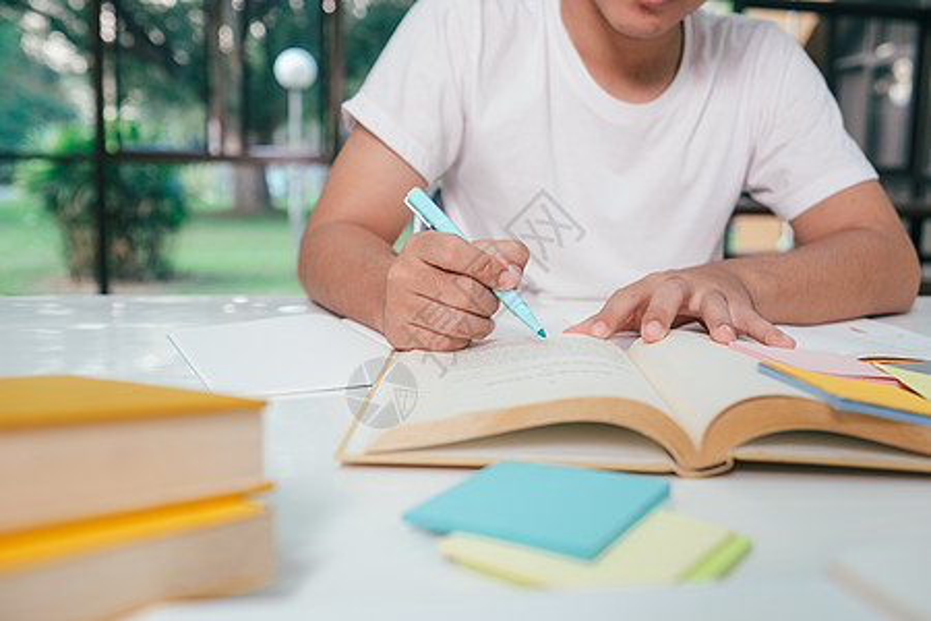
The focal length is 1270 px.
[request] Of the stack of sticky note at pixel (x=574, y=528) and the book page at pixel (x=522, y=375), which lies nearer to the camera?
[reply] The stack of sticky note sits closer.
